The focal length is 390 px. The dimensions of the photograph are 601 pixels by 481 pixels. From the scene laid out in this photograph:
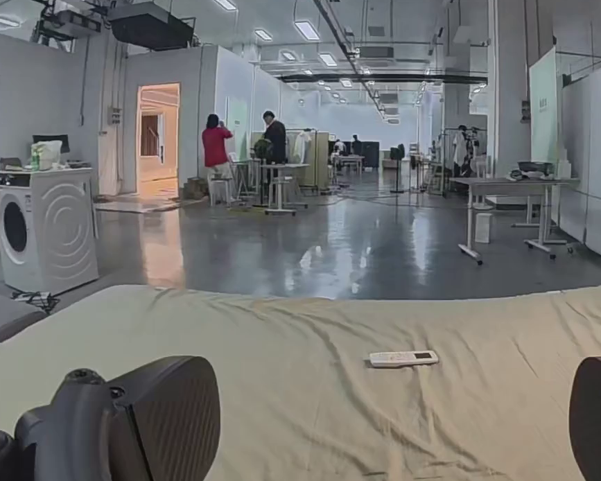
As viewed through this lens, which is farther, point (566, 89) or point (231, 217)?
point (231, 217)

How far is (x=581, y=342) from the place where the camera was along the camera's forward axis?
2.659 feet

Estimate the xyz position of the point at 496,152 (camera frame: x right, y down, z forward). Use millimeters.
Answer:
(3031, -1351, 5475)

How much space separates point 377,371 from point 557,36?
6977mm

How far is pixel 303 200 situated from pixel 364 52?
3.234 m

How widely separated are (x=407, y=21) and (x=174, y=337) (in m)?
7.971

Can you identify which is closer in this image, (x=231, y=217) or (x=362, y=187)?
(x=231, y=217)

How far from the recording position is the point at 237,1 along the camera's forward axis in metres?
7.253

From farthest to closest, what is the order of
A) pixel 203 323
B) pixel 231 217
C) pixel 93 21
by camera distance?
pixel 93 21
pixel 231 217
pixel 203 323

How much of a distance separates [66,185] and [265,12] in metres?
6.467

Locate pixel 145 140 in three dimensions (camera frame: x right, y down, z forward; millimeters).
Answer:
(-3312, -1949, 7811)

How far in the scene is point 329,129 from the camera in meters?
7.447

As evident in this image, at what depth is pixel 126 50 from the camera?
24.346ft

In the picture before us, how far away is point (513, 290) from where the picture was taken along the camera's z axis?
2477mm

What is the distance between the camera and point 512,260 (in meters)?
3.141

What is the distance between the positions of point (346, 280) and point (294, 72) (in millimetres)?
5741

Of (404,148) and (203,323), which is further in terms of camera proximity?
(404,148)

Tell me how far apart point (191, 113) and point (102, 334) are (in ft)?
23.279

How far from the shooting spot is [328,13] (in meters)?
7.044

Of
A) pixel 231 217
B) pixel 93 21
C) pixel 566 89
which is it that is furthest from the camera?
pixel 93 21

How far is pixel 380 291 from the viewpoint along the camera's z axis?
2765mm

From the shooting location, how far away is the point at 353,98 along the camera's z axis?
287.75 inches

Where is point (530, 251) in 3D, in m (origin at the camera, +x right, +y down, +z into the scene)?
(2.217, 0.161, 3.390)
